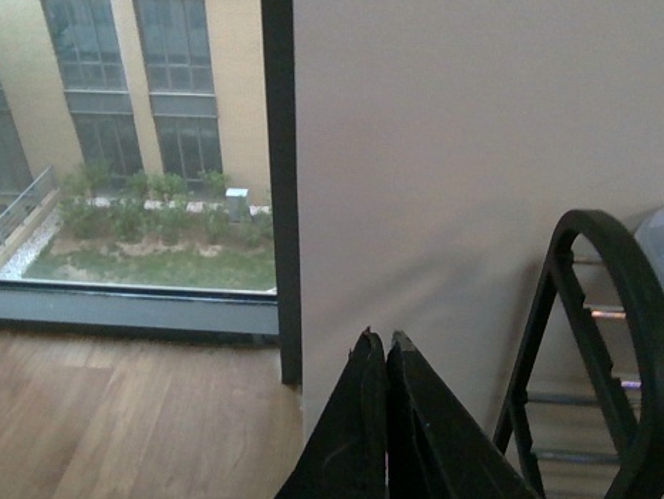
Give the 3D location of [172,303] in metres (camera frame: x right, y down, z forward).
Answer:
(-0.306, 0.103, 1.094)

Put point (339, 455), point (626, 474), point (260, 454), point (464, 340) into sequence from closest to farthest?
point (339, 455) < point (626, 474) < point (464, 340) < point (260, 454)

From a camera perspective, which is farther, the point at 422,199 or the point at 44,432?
the point at 44,432

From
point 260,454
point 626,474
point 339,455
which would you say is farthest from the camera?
point 260,454

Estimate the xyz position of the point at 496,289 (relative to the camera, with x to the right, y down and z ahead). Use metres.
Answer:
(0.142, 0.034, 0.490)

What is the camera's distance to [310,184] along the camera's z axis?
443mm

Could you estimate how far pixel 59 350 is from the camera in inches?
40.98

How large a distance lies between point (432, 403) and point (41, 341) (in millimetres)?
1142

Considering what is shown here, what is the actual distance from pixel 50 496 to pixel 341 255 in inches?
24.43

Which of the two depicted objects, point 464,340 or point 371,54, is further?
point 464,340

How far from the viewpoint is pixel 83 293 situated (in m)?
1.119

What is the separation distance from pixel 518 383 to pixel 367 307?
144 millimetres

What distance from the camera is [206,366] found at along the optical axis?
1.003 meters

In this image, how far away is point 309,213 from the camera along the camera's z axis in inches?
18.13

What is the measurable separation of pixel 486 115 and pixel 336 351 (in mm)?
268

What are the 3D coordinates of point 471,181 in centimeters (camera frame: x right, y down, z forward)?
(10.6, -5.2, 43.2)

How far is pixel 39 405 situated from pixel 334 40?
840 mm

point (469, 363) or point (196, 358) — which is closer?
point (469, 363)

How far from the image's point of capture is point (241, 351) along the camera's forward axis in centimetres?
103.2

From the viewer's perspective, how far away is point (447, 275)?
486 mm

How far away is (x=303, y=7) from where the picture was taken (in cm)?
36.1

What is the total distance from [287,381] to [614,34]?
0.754m

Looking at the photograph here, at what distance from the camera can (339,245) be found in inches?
18.82
